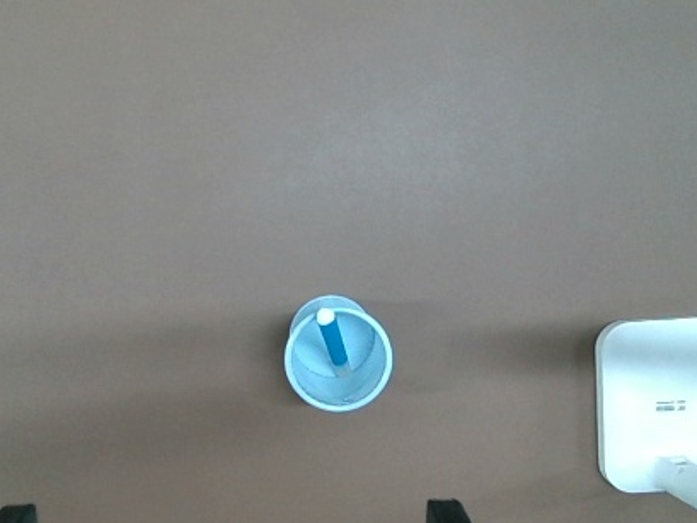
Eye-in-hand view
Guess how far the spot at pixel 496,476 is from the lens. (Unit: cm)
Roughly 66.8 cm.

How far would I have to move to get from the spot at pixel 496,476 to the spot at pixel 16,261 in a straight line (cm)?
It's about 52.2 cm.

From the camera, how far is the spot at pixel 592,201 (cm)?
About 65.8 cm from the camera.

